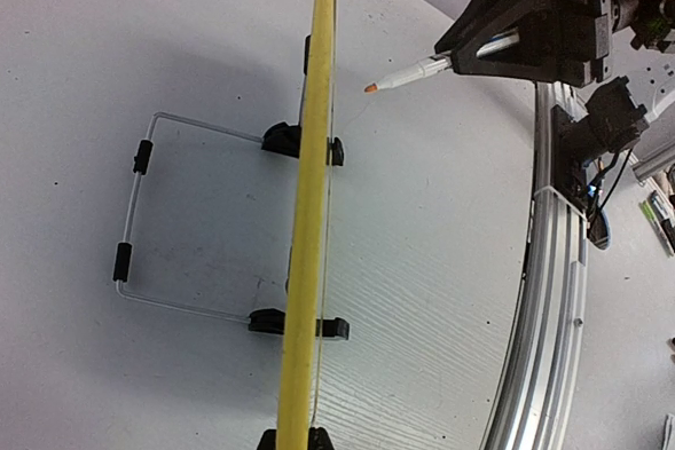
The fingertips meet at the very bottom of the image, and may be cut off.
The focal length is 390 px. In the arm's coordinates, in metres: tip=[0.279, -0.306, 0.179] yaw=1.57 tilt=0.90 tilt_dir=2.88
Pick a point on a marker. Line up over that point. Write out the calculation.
Marker: pixel (434, 64)
Going straight down, the gripper lands at: (223, 416)
Error right in the picture ≈ 0.080 m
Error up in the picture ≈ 0.173 m
Picture right, in the arm's axes = (cos(yaw), sin(yaw)) = (cos(1.57), sin(1.57)) = (0.001, 1.000)
Picture up, in the arm's axes = (-sin(yaw), cos(yaw)) = (-1.000, 0.001)
Move = error right × picture right + error up × picture up = 0.080 × (0.001, 1.000) + 0.173 × (-1.000, 0.001) = (-0.173, 0.080) m
Target = tip + move = (0.279, -0.306) + (-0.173, 0.080) = (0.106, -0.226) m
Length of the move = √((-0.173)² + 0.080²) = 0.191 m
Lined up before moving (within 0.02 m)? 0.191 ≥ 0.02, so no
